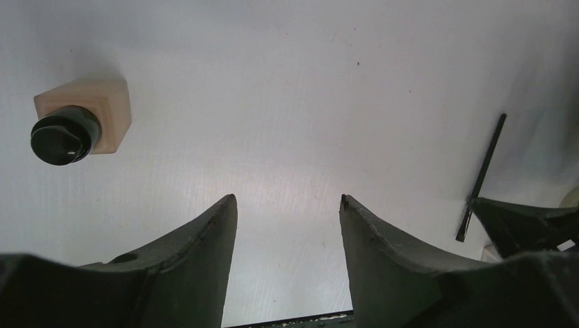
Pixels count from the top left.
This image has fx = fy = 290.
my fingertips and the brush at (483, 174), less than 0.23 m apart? No.
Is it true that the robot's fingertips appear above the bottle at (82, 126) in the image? No.
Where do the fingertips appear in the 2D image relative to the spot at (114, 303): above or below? Above.
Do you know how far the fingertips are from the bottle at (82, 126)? Approximately 0.100 m.
